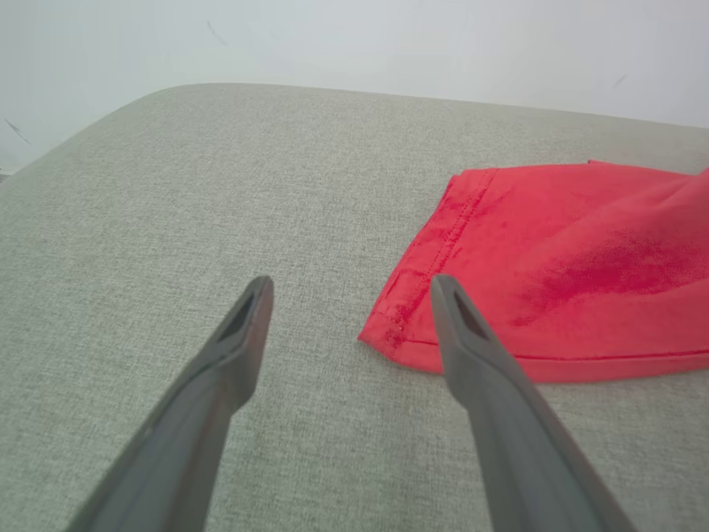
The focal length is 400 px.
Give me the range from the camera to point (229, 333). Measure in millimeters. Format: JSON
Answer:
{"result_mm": 87}
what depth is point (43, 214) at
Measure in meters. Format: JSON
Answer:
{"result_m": 0.244}
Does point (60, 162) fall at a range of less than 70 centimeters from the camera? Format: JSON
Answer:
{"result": true}
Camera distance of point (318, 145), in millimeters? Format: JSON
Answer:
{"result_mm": 302}
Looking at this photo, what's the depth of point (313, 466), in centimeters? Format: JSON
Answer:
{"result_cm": 14.3}
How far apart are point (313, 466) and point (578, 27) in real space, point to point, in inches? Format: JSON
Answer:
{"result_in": 24.1}
